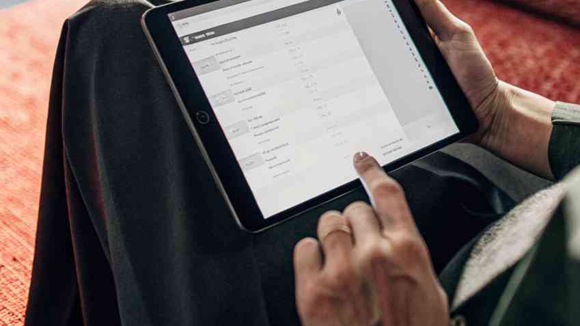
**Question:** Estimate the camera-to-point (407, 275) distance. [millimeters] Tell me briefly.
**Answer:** Around 623 mm.

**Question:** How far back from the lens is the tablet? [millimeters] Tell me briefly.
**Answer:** Close to 764 mm.

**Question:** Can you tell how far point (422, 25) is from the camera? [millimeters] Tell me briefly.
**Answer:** The depth is 837 mm.

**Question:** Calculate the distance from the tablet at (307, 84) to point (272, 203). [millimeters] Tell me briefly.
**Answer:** About 101 mm apart.

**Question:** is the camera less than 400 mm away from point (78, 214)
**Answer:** no

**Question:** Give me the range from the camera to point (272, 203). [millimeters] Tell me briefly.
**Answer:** Depth: 729 mm.

